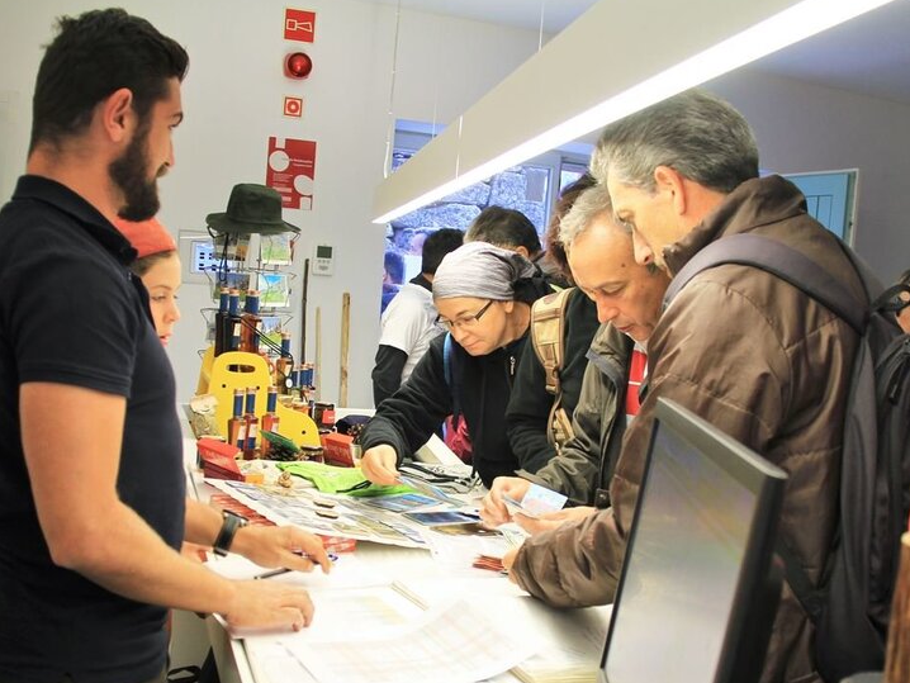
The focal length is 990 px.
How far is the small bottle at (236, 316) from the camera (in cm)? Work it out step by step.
Edges: (235, 290), (235, 350)
Real span ~ 22.2 cm
Apparent span = 350 - 290 = 60 px
Depth = focal length * real span / apparent span = 990 * 22.2 / 60 = 366.3 cm
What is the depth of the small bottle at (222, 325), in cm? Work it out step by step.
Edges: (225, 289), (223, 353)
Real span ~ 24.1 cm
Apparent span = sqrt((225 - 223)**2 + (353 - 289)**2) = 64 px
Depth = focal length * real span / apparent span = 990 * 24.1 / 64 = 372.8 cm
